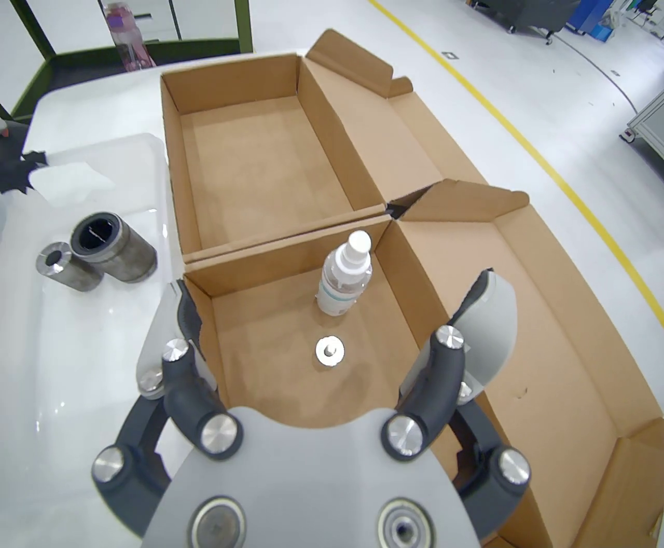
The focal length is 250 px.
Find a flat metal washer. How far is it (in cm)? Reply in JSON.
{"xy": [330, 352], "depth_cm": 26.4}
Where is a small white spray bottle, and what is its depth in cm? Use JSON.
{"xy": [344, 275], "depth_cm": 18.4}
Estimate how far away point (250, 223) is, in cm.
32.3
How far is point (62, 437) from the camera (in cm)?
21.8
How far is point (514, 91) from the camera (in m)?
1.764
